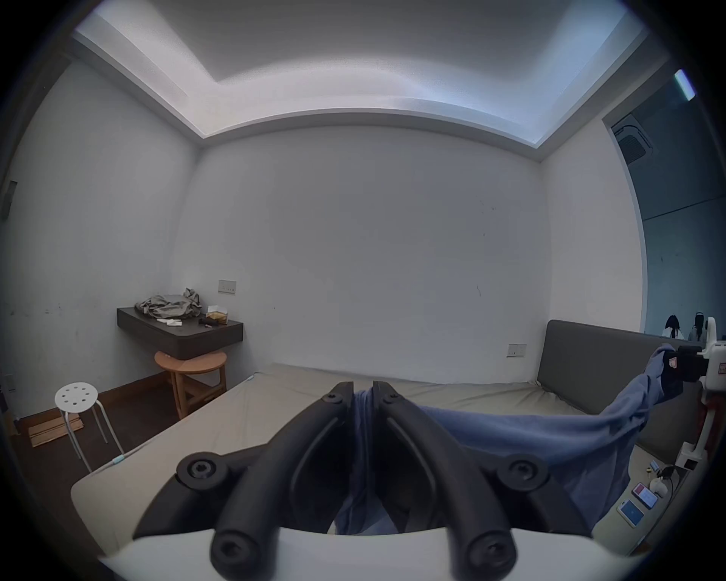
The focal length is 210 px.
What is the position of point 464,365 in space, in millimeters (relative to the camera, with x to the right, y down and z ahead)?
(682, 505, 1295)

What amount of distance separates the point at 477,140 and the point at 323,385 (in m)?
2.094

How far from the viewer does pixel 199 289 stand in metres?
1.437

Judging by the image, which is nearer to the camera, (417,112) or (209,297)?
(417,112)

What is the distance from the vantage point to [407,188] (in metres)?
1.334

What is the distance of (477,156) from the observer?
1297 mm

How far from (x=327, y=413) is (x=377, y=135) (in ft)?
5.822

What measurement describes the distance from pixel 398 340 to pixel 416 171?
1.167 m

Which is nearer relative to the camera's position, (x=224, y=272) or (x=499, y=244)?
(x=499, y=244)

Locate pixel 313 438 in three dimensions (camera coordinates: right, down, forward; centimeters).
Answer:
(-1.7, 5.2, 6.3)

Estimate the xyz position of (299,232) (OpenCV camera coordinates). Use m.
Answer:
(-0.435, -0.403, 1.383)

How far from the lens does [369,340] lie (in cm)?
134.3

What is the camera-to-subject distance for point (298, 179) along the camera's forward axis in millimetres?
1388

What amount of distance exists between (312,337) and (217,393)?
73.9 centimetres

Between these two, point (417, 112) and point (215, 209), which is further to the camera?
point (215, 209)

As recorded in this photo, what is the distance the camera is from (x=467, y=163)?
1.303 m

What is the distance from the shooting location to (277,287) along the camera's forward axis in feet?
4.561

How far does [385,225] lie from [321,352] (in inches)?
36.74

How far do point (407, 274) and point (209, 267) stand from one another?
4.986 ft

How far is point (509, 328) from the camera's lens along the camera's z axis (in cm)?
127.6

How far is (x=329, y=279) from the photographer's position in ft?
4.480
